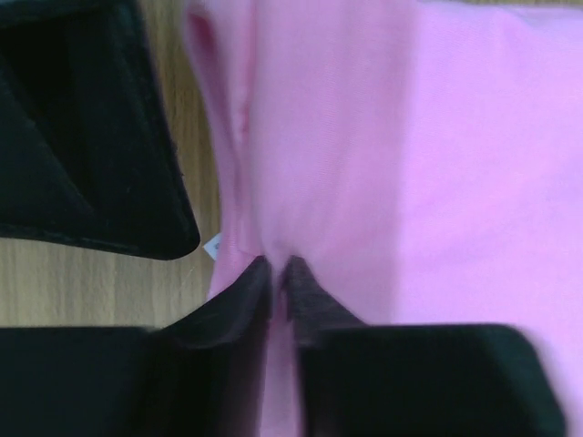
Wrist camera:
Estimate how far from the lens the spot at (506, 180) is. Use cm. 16.1
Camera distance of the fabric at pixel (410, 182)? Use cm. 16.0
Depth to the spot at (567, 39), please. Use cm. 15.3
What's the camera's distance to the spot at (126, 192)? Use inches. 3.5
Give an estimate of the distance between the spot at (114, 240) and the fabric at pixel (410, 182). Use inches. 4.8
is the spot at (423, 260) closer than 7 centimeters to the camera no
